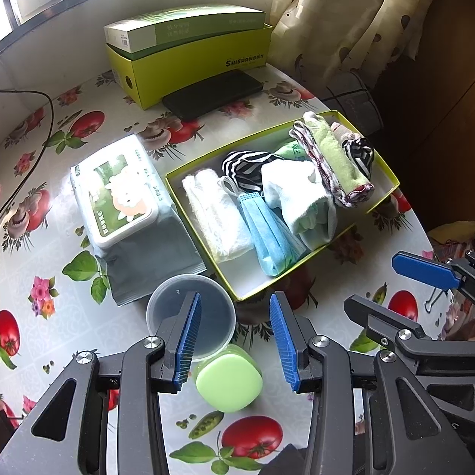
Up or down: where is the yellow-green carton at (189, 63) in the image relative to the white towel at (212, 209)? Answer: up
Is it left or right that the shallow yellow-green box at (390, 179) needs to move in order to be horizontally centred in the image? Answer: left
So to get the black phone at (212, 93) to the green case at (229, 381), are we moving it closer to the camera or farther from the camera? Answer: closer
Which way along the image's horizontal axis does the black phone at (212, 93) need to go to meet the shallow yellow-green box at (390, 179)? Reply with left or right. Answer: right
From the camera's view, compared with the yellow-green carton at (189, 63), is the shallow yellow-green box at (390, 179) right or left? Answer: right
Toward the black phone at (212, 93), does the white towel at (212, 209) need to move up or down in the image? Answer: up
